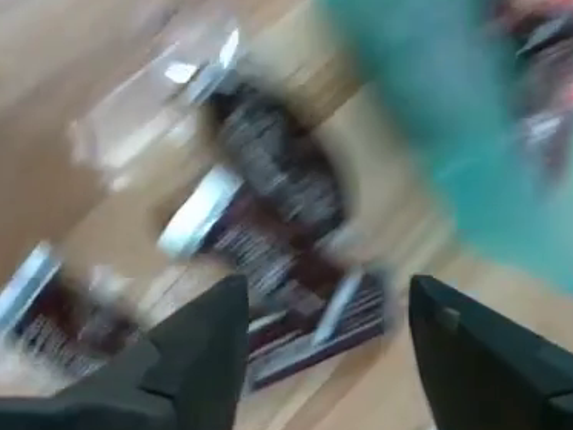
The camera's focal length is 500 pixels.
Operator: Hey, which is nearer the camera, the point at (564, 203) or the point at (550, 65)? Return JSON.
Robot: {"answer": "point at (550, 65)"}
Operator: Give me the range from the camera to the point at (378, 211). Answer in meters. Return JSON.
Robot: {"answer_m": 0.229}
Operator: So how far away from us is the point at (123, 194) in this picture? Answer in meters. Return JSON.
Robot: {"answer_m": 0.175}
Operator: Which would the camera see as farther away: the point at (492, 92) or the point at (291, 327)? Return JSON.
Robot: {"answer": "point at (492, 92)"}
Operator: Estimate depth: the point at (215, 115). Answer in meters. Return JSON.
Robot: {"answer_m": 0.177}
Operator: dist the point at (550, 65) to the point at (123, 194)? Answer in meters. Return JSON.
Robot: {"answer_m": 0.214}
